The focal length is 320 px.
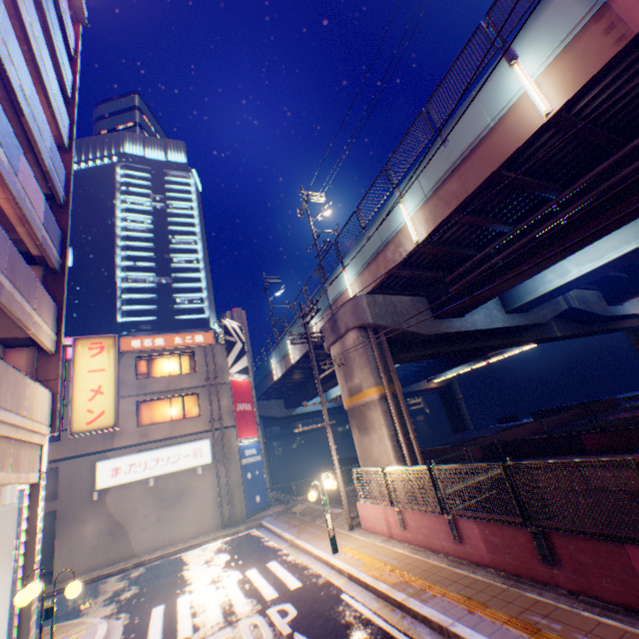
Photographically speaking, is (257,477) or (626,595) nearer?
(626,595)

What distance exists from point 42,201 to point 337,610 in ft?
48.6

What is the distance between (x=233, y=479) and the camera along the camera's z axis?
20453mm

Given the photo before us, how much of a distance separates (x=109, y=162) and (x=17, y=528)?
6715 cm

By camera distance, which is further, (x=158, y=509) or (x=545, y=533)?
(x=158, y=509)

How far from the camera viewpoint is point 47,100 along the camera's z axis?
40.1 feet

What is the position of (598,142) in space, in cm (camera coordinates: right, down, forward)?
(749, -476, 858)

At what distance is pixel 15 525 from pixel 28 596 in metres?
4.11

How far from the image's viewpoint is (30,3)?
35.1 ft

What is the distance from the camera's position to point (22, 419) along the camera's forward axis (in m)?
8.28

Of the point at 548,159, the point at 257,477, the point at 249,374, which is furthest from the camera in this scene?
the point at 249,374

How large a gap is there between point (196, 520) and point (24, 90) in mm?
21036

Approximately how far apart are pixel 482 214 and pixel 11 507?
17223mm

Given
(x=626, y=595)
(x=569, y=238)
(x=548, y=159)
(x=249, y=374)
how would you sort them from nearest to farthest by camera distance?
1. (x=626, y=595)
2. (x=548, y=159)
3. (x=569, y=238)
4. (x=249, y=374)

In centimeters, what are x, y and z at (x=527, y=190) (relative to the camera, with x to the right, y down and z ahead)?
(649, -403, 995)

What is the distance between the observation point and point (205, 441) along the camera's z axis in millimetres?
20531

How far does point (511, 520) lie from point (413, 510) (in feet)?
11.6

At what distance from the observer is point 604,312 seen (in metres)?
22.5

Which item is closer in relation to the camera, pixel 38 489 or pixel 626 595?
pixel 626 595

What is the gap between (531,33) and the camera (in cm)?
783

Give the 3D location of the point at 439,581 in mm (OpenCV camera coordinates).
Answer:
(2724, 5934, 7234)

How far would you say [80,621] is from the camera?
999cm

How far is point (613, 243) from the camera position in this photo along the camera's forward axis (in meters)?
13.6
